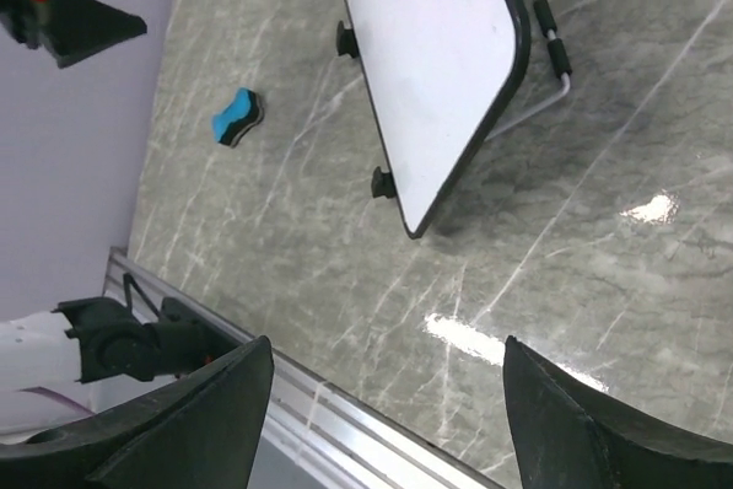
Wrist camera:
Relative to the gripper, the whiteboard seen at (443, 60) is on the right.
For the fingertips to be even with the whiteboard seen at (443, 60), the arm must advance 18.4 cm.
